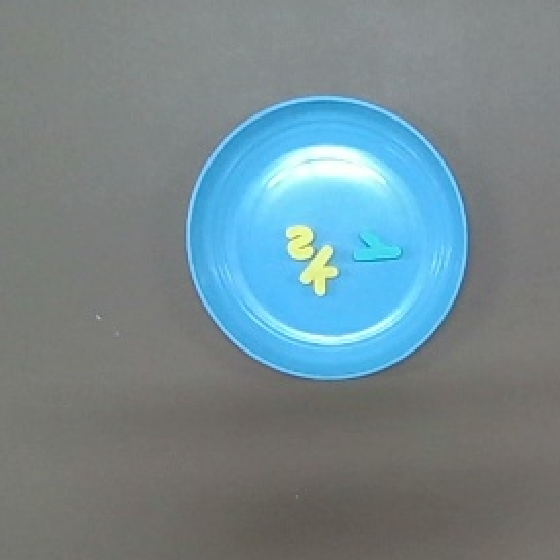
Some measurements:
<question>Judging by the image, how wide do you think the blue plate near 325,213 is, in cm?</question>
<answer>19.8 cm</answer>
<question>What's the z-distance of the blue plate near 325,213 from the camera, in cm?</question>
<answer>57.4 cm</answer>
